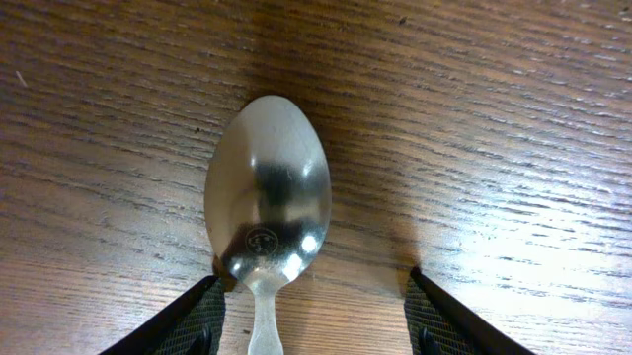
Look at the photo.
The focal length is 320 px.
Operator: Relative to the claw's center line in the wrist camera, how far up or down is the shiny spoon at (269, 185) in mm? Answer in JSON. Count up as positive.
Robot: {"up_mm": 41}
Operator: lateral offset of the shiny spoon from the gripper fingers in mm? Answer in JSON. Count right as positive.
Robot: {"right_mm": -9}
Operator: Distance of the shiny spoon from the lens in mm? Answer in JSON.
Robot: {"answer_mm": 67}
